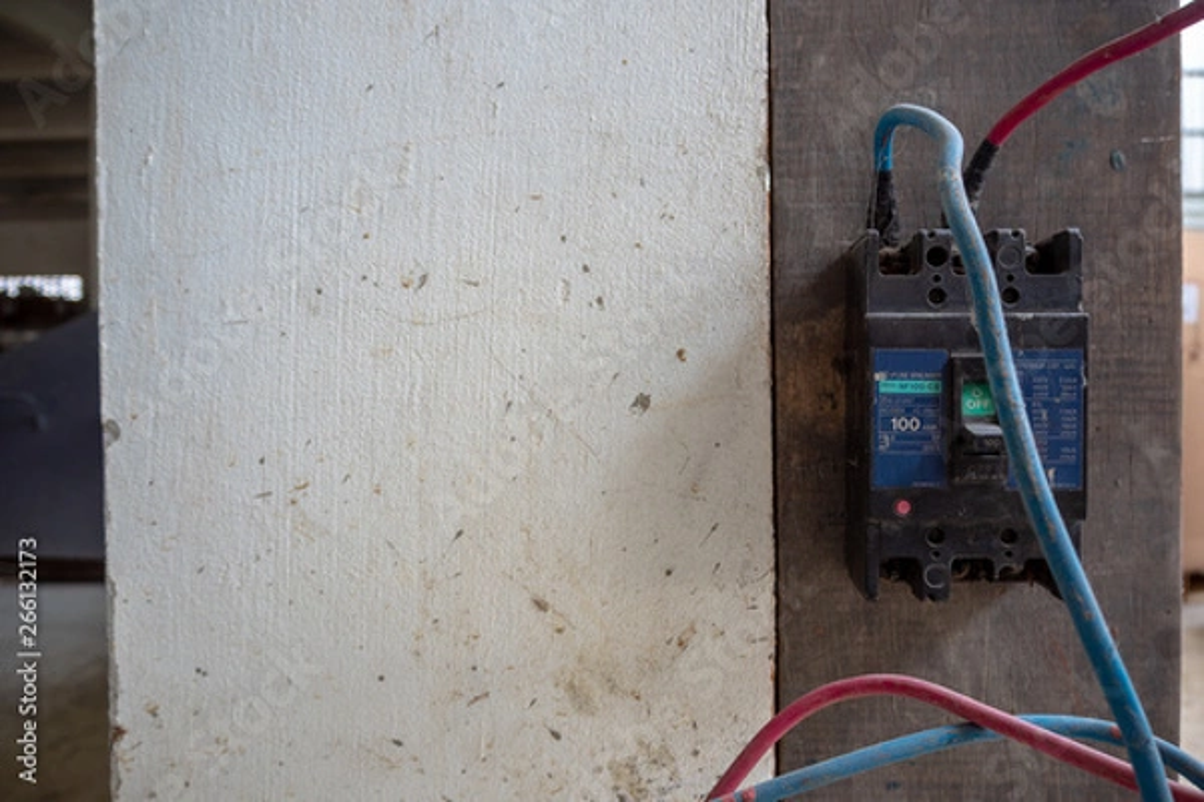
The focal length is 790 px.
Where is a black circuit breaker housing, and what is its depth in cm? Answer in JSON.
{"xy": [952, 410], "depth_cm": 32.4}
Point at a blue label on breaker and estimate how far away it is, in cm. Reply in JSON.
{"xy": [1054, 412], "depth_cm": 32.6}
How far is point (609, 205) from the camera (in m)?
0.37
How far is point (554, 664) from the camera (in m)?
0.37
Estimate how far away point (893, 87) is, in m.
0.38
